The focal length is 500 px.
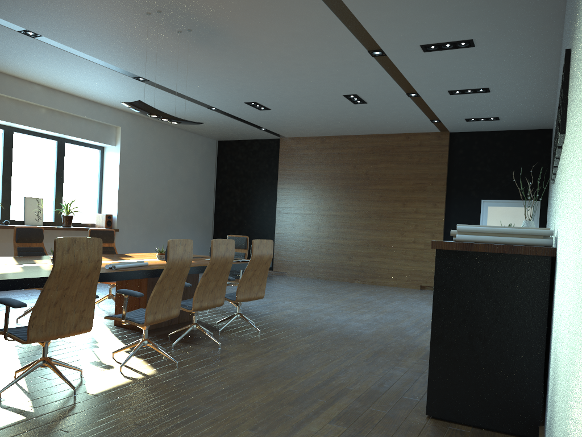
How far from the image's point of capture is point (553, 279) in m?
3.41

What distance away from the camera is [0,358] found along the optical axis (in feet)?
14.4

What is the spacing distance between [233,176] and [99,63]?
21.7ft

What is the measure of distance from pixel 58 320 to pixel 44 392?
0.53 m

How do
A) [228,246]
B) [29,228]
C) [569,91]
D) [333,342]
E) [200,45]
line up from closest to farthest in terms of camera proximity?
[569,91], [228,246], [333,342], [29,228], [200,45]

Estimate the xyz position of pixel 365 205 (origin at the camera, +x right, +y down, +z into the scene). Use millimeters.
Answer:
(1848, -898, 12544)

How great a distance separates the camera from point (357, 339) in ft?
19.6

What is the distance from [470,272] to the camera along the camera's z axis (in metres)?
3.37

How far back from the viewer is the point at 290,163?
1348 cm

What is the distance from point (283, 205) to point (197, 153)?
111 inches

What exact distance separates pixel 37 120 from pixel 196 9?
537cm

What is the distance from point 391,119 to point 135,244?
653cm

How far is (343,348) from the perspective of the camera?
215 inches

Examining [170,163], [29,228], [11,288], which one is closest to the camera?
[11,288]

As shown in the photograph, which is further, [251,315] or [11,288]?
[251,315]

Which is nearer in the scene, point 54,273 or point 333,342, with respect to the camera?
point 54,273

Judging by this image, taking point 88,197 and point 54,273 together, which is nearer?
point 54,273

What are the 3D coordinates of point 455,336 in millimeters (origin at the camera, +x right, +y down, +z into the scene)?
(1115, 638, 3412)

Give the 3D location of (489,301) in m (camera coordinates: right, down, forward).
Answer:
(1.31, 0.39, 3.32)

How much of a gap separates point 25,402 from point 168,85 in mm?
6839

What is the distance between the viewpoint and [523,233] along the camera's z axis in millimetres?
3325

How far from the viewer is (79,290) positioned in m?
3.67

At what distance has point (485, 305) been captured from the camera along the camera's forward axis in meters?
3.33
